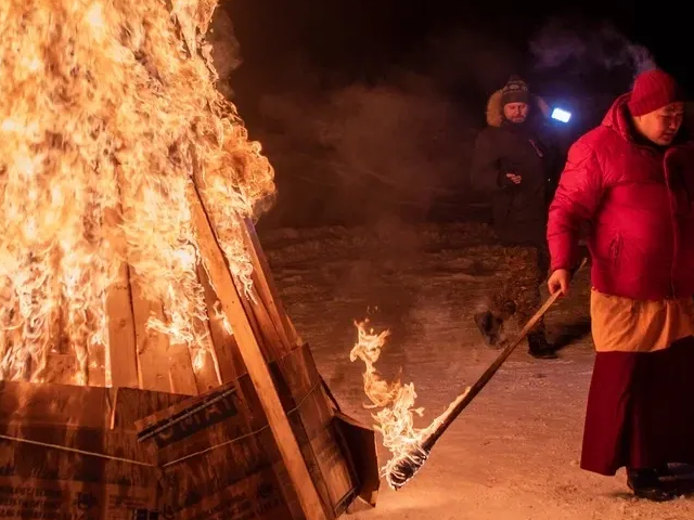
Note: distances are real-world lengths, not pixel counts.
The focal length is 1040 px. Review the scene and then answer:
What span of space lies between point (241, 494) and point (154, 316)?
2.56 feet

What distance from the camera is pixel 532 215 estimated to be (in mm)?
7625

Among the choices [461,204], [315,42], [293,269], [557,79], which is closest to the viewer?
[293,269]

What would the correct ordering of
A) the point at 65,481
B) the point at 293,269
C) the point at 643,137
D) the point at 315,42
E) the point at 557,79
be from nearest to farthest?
the point at 65,481, the point at 643,137, the point at 293,269, the point at 557,79, the point at 315,42

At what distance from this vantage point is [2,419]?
401 cm

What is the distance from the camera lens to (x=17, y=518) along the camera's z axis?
392cm

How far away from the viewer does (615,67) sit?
1101 inches

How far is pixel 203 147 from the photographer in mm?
4458

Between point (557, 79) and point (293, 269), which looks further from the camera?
point (557, 79)

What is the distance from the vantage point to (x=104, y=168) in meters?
4.19

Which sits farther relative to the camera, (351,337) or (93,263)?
(351,337)

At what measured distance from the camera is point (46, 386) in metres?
4.05

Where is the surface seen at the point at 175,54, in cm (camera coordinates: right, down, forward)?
(-72, -86, 431)

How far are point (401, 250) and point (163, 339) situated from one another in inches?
311

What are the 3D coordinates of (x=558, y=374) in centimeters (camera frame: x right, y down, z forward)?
(139, 75, 705)

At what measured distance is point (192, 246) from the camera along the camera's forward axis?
422cm

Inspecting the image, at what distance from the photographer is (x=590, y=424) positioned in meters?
4.75

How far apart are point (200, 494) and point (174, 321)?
26.9 inches

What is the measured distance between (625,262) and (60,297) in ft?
7.95

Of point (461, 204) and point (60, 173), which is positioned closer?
point (60, 173)

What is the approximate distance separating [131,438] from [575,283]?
693 centimetres

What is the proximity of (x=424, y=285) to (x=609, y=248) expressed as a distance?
5587 millimetres

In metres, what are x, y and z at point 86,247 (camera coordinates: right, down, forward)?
(-1.07, -0.05, 4.20)
